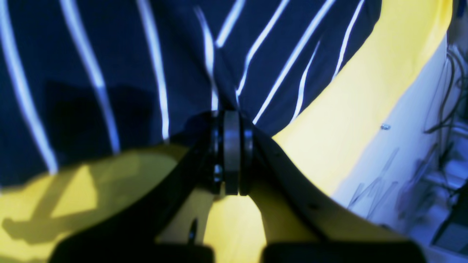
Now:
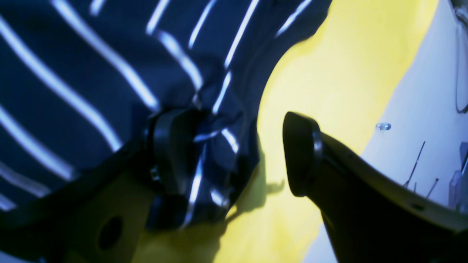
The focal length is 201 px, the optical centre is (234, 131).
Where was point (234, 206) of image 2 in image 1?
hidden
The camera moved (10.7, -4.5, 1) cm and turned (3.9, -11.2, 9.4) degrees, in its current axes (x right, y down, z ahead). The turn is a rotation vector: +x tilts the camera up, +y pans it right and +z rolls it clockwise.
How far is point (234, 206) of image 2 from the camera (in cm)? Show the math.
Same point in image 1: hidden, so can't triangulate
Depth ≈ 18.8 cm
